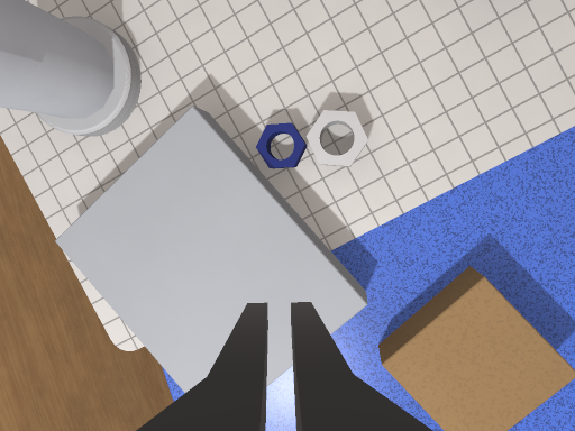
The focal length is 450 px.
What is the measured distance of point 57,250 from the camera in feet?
2.753

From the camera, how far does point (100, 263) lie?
338 mm

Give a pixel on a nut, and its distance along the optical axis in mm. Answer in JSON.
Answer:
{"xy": [270, 137], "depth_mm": 337}

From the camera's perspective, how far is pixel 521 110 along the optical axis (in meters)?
0.324

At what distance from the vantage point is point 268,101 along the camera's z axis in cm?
34.8

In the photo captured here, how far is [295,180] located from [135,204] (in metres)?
0.121

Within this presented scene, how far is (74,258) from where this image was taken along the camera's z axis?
1.116ft

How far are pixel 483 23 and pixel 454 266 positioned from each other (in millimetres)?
177

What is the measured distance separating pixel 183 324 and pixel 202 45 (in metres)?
0.214

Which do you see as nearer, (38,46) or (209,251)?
(38,46)

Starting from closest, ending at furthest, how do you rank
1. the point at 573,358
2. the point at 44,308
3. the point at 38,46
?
the point at 38,46
the point at 573,358
the point at 44,308

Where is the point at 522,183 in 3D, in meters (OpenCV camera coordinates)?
(0.171, -0.023, 0.328)

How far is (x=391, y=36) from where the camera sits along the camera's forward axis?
33.2 centimetres

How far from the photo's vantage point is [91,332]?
33.86 inches

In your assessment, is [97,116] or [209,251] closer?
[209,251]

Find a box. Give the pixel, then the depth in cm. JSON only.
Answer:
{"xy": [204, 251], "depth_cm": 32.5}

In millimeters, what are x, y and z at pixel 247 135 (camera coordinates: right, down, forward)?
(-31, -63, 353)

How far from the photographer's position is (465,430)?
0.309 m

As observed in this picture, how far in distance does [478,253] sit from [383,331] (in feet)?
0.306
